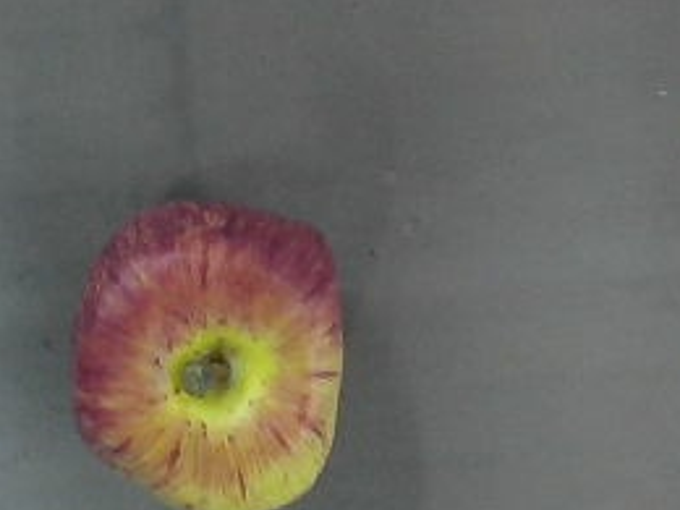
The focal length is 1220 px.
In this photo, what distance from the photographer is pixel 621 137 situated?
318 mm

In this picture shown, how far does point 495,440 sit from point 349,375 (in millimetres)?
44

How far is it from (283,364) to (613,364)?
4.47 inches

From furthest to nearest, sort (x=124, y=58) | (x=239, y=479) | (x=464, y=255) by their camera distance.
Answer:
(x=464, y=255)
(x=124, y=58)
(x=239, y=479)

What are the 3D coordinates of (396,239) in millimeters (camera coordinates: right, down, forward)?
(14, -4, 315)

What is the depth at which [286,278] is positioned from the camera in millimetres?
253

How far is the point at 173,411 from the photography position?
251 mm

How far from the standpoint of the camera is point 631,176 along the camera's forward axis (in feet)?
1.051

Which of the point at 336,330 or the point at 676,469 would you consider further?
the point at 676,469

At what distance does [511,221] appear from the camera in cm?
31.8

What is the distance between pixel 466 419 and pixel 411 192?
6.3cm

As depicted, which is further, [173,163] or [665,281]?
[665,281]

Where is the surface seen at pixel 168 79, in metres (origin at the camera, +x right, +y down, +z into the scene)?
(-0.043, -0.044, 0.300)

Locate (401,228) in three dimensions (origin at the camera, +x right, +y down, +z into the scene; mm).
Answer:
(16, -7, 315)

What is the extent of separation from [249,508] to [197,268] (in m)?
0.052

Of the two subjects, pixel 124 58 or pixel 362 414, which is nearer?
pixel 124 58

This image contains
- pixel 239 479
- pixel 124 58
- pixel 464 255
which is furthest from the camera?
pixel 464 255

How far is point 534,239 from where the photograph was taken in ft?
1.049

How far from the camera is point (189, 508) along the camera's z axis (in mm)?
255

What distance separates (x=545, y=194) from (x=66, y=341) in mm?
129

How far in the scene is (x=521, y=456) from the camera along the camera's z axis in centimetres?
33.0

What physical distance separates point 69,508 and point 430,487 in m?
0.096

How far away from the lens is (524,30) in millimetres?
310
